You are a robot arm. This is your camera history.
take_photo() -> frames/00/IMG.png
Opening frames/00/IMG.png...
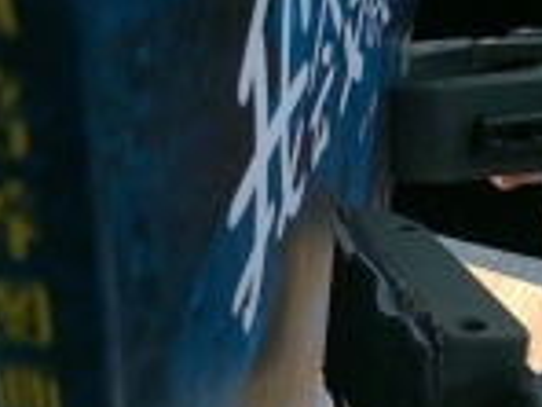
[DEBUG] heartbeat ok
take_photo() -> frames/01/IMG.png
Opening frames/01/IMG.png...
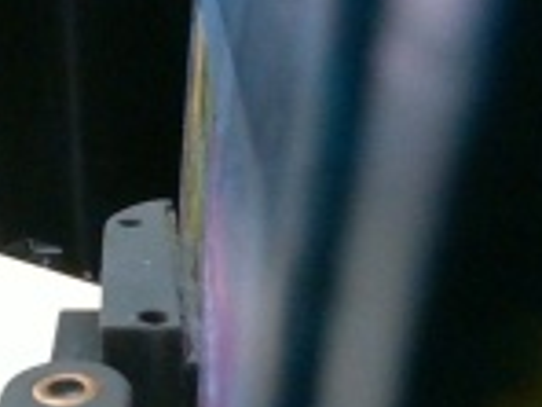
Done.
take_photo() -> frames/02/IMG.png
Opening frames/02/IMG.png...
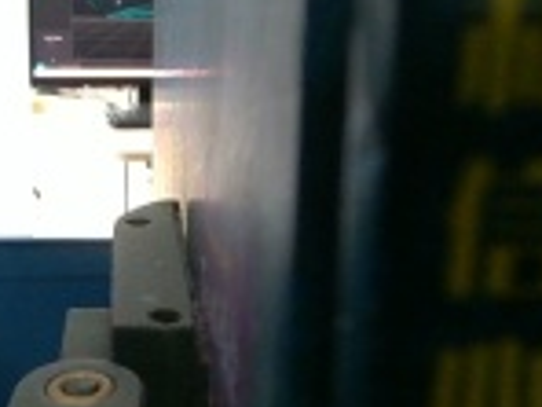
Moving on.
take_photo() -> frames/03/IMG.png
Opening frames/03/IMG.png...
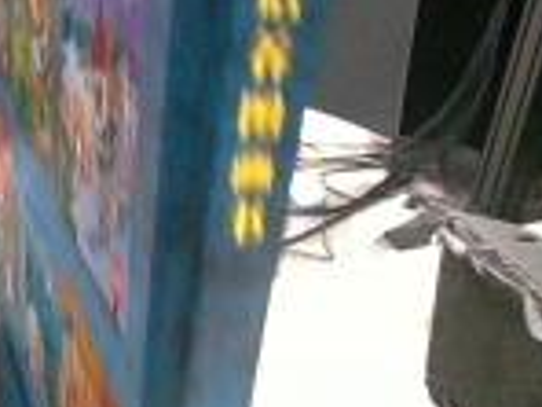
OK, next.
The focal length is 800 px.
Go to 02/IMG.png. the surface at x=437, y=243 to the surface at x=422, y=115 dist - 7mm
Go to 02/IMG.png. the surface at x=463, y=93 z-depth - 43mm
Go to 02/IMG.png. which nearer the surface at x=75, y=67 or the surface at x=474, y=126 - the surface at x=474, y=126
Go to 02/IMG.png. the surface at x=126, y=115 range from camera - 1628mm
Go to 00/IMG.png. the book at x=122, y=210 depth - 44mm
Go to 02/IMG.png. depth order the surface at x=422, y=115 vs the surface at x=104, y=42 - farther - the surface at x=104, y=42
